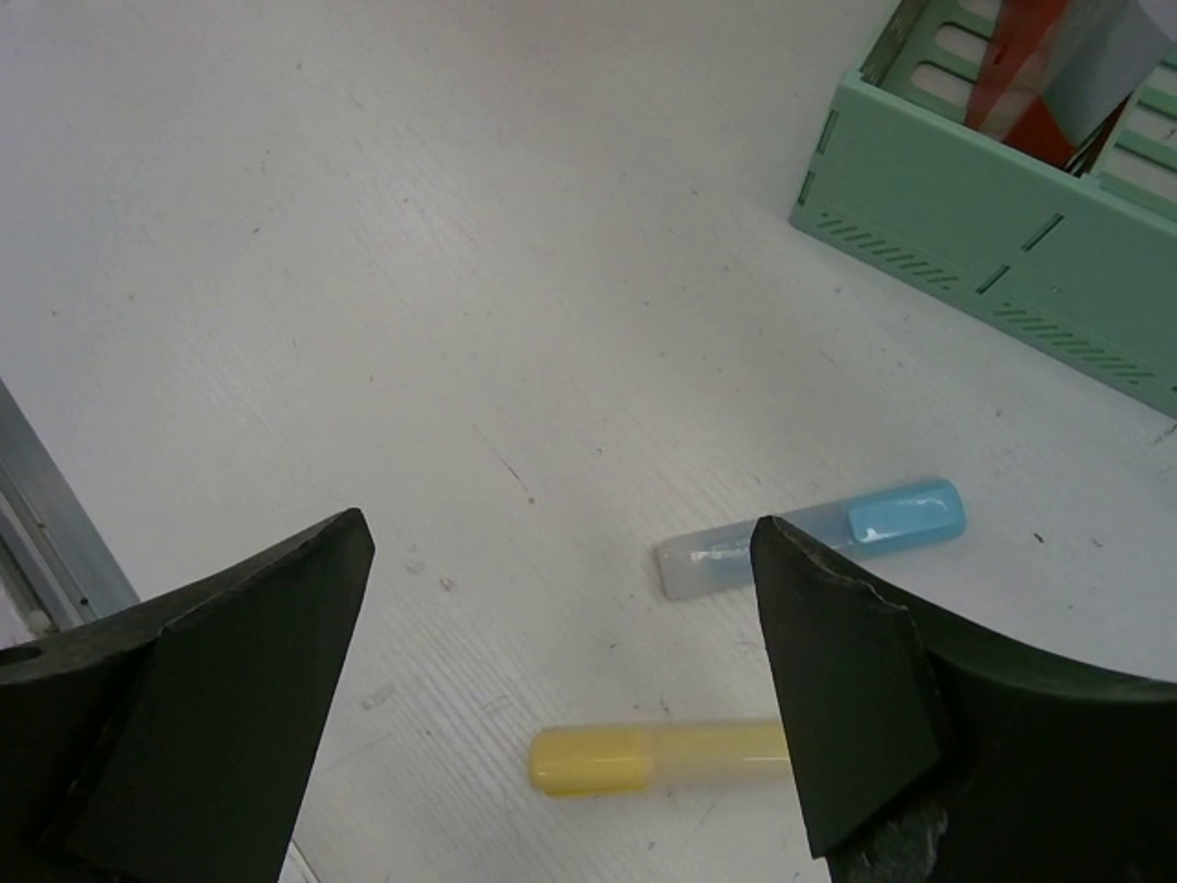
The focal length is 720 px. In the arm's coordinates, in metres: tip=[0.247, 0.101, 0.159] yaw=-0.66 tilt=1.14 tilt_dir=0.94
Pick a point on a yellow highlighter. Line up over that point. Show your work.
Yellow highlighter: at (578, 762)
Going straight down, the gripper lands at: (593, 584)
Gap right in the image ≈ -0.004 m
Gap up in the image ≈ -0.064 m
Image right, in the arm's axes = (cos(yaw), sin(yaw)) = (cos(-0.66), sin(-0.66)) = (0.790, -0.613)
Image up, in the arm's axes = (-sin(yaw), cos(yaw)) = (0.613, 0.790)
Move = gap right * image right + gap up * image up = -0.004 * (0.790, -0.613) + (-0.064) * (0.613, 0.790) = (-0.042, -0.048) m
New position = tip + move = (0.247, 0.101) + (-0.042, -0.048) = (0.205, 0.053) m
Distance to move = sqrt((-0.042)^2 + (-0.048)^2) = 0.064 m
Lined up before the move (within 0.02 m)? 0.064 >= 0.02, so no
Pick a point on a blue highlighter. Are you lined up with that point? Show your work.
Blue highlighter: at (705, 561)
Going straight down, the gripper lands at: (593, 584)
Gap right in the image ≈ 0.044 m
Gap up in the image ≈ 0.009 m
Image right, in the arm's axes = (cos(yaw), sin(yaw)) = (cos(-0.66), sin(-0.66)) = (0.790, -0.613)
Image up, in the arm's axes = (-sin(yaw), cos(yaw)) = (0.613, 0.790)
Move = gap right * image right + gap up * image up = 0.044 * (0.790, -0.613) + 0.009 * (0.613, 0.790) = (0.040, -0.020) m
New position = tip + move = (0.247, 0.101) + (0.040, -0.020) = (0.287, 0.081) m
Distance to move = sqrt(0.040^2 + (-0.020)^2) = 0.045 m
Lined up (within 0.02 m)? 0.045 >= 0.02, so no
